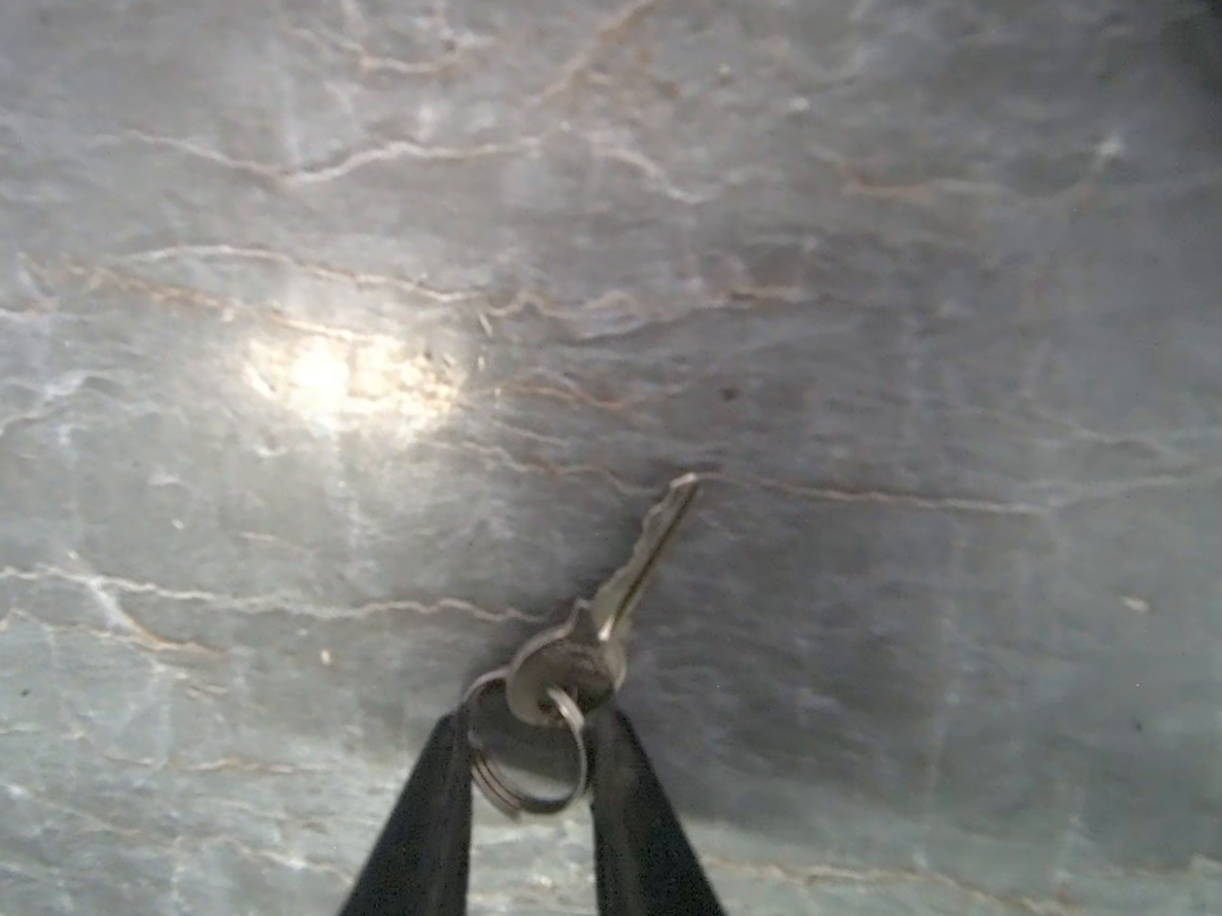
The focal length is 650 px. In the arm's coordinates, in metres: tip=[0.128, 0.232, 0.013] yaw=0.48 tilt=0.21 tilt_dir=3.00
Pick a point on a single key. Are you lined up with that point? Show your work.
Single key: at (608, 614)
Where the gripper would land: (529, 730)
Offset right in the picture: about 0.011 m
Offset up in the picture: about 0.021 m
Picture right, in the arm's axes = (cos(yaw), sin(yaw)) = (cos(0.48), sin(0.48)) = (0.887, 0.462)
Picture up, in the arm's axes = (-sin(yaw), cos(yaw)) = (-0.462, 0.887)
Move = offset right * picture right + offset up * picture up = 0.011 * (0.887, 0.462) + 0.021 * (-0.462, 0.887) = (0.000, 0.024) m
Goal = tip + move = (0.128, 0.232) + (0.000, 0.024) = (0.128, 0.256) m
Distance to move = sqrt(0.000^2 + 0.024^2) = 0.024 m
Lined up (within 0.02 m)? 0.024 >= 0.02, so no
